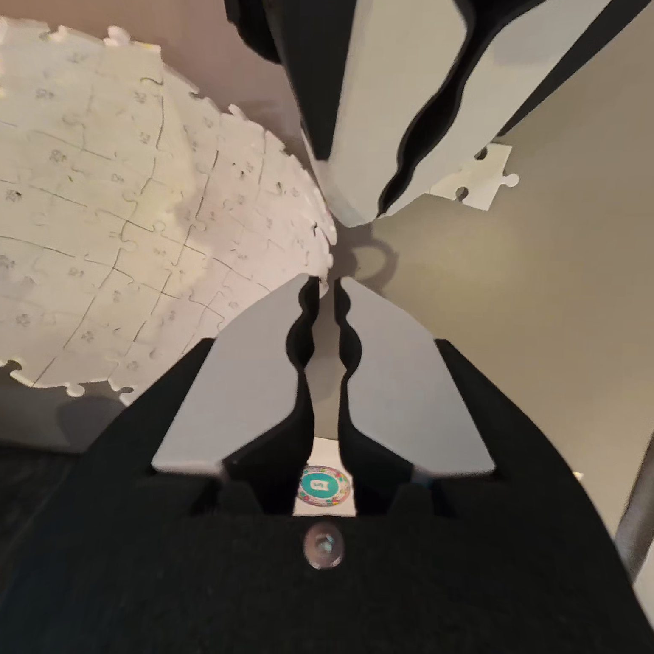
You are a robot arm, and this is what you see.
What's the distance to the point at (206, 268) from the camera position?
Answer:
18.5 centimeters
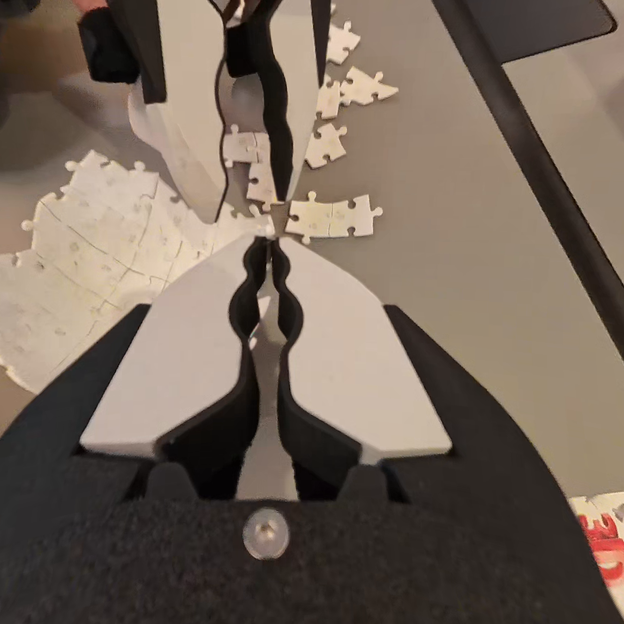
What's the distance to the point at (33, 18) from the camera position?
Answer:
27.3 centimeters
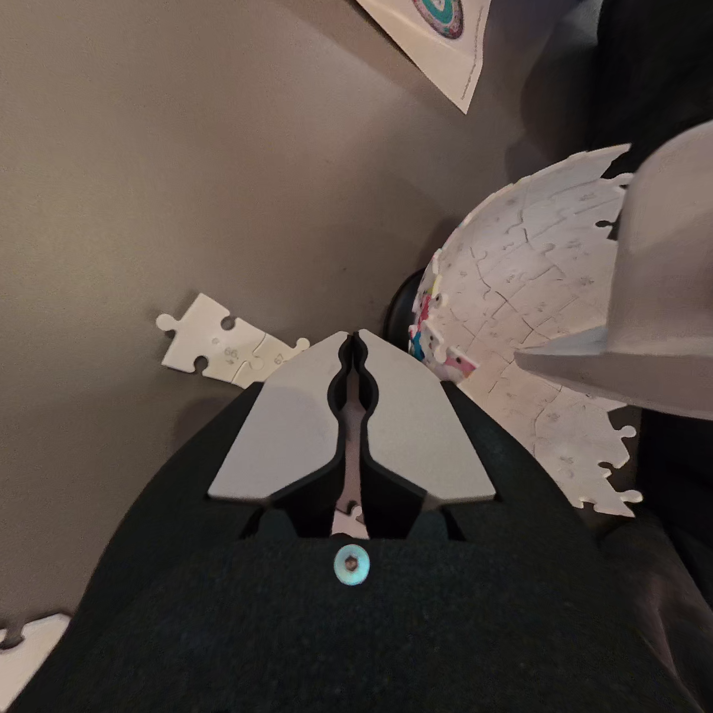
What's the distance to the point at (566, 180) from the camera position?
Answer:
11.9 centimeters
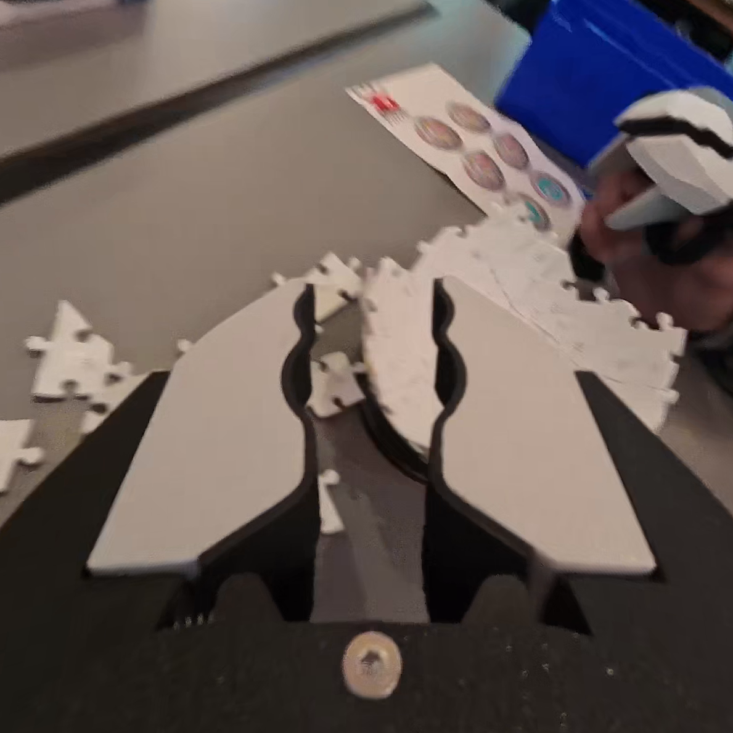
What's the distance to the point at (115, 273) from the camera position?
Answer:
22.6 centimeters
